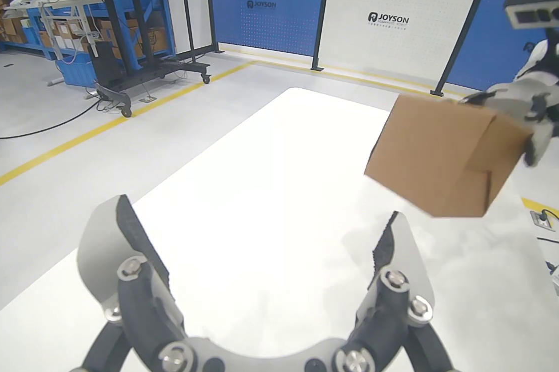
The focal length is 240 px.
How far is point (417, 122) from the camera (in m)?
0.20
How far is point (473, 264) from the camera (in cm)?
32.3
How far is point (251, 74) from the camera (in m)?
2.77
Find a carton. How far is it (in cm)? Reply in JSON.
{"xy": [444, 159], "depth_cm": 17.8}
